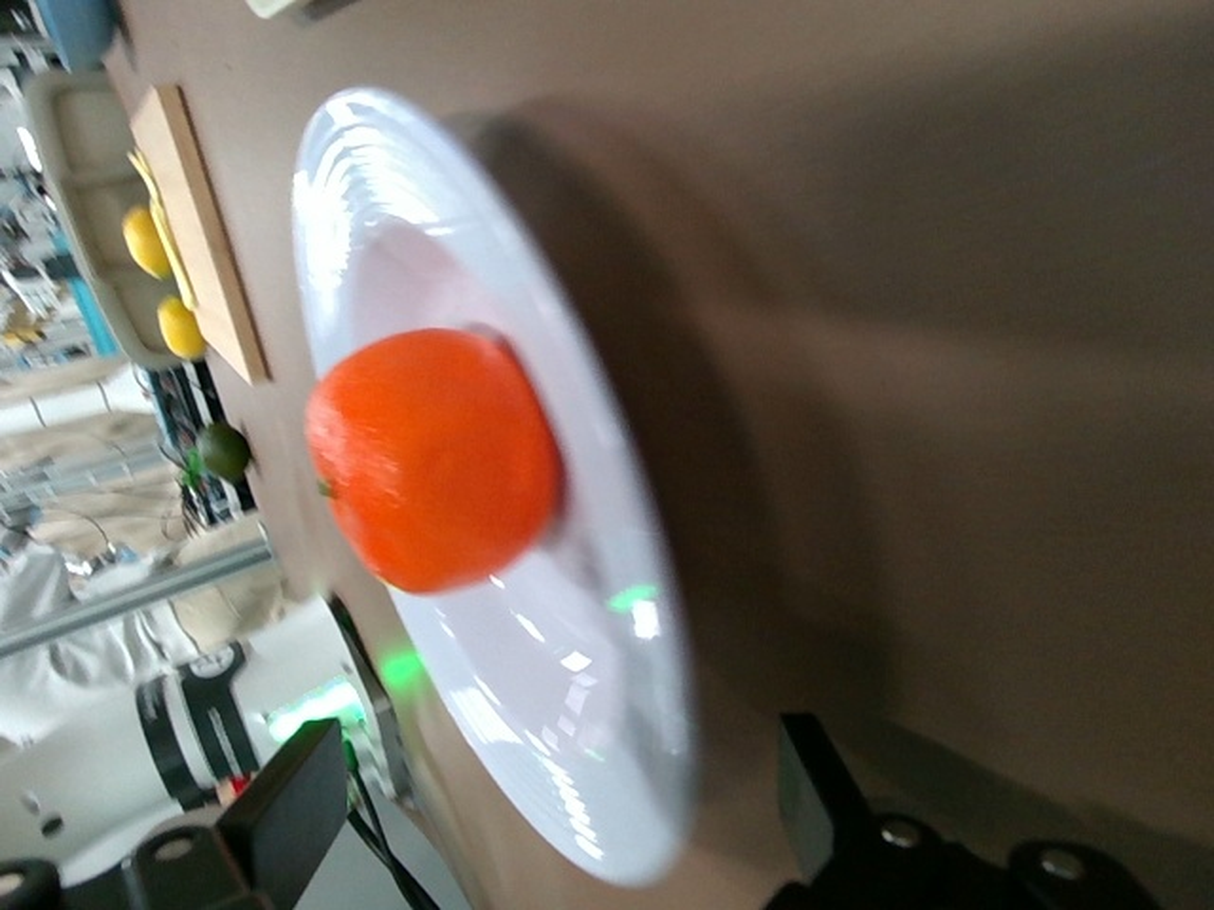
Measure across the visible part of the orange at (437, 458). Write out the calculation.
True size ≈ 6.8 cm
Endpoints: (382, 340), (492, 576)
Apparent size = √((492 - 382)² + (576 - 340)²) = 260 px
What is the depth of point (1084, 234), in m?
0.09
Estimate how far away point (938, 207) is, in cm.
9.9
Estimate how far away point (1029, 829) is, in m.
0.12
